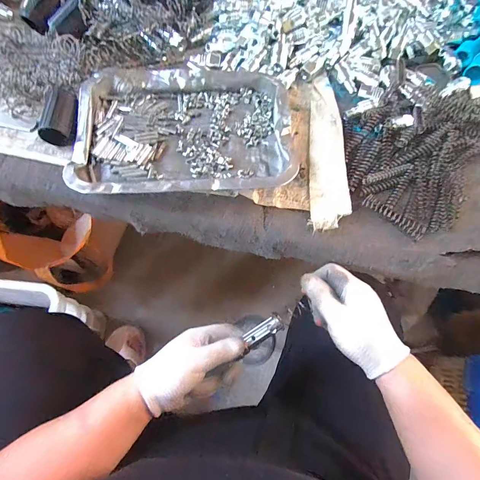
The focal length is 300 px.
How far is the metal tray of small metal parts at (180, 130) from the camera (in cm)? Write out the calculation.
Edge pixels: (64, 168), (299, 168)
Real size ≈ 28.4 cm
Size in pixels = 299 - 64 = 235 px
Distance = focal length × real size / size in pixels = 300 × 28.4 / 235 = 36.3 cm
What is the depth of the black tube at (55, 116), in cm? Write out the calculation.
Edge pixels: (57, 87), (57, 146)
Real size ≈ 7.0 cm
Size in pixels = 146 - 87 = 59 px
Distance = focal length × real size / size in pixels = 300 × 7.0 / 59 = 35.6 cm
